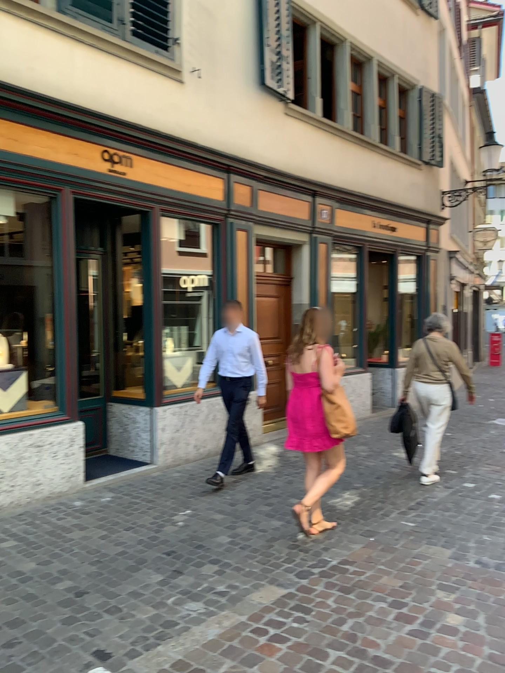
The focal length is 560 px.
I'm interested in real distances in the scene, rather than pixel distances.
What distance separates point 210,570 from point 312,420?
1213mm

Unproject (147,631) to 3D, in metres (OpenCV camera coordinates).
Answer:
(-0.54, 1.52, 2.88)

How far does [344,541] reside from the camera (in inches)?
157

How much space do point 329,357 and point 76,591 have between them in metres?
2.20

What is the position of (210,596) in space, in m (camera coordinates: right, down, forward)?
(-0.25, 1.51, 3.23)

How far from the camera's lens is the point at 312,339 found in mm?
4133

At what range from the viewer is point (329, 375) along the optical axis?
4.04m

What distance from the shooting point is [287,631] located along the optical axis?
2.85 metres

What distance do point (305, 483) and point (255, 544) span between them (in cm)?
60

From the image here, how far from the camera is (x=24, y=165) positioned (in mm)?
4668

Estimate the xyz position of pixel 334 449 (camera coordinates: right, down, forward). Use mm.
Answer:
(594, 849, 4152)

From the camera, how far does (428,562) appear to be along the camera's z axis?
3625mm

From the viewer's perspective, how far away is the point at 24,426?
4.91 metres

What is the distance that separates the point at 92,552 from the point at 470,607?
7.87 feet

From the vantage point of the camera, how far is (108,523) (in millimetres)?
4336

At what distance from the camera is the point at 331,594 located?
3225 mm
